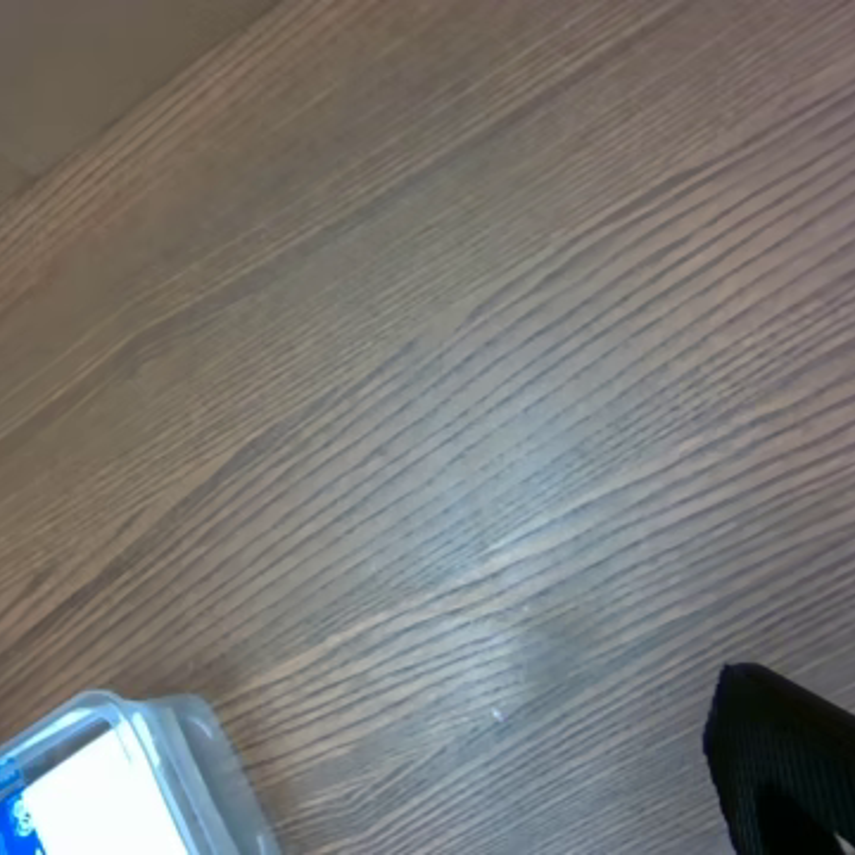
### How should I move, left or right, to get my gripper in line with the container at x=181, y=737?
Left.

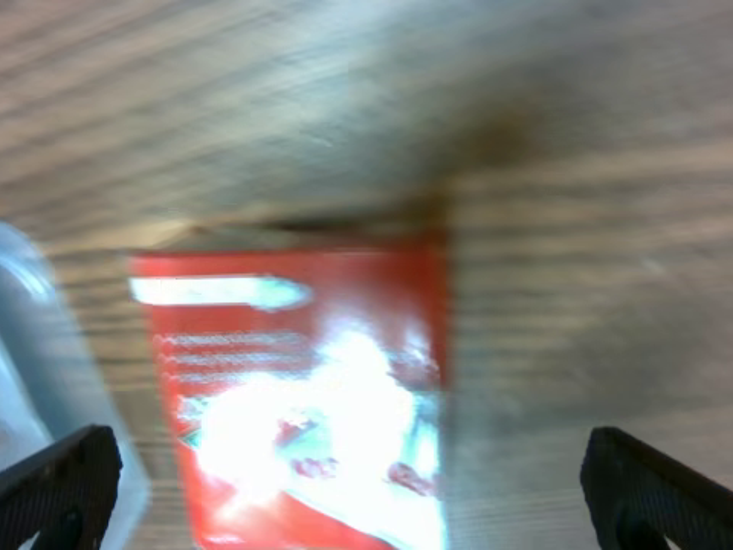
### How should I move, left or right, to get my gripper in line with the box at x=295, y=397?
Left.

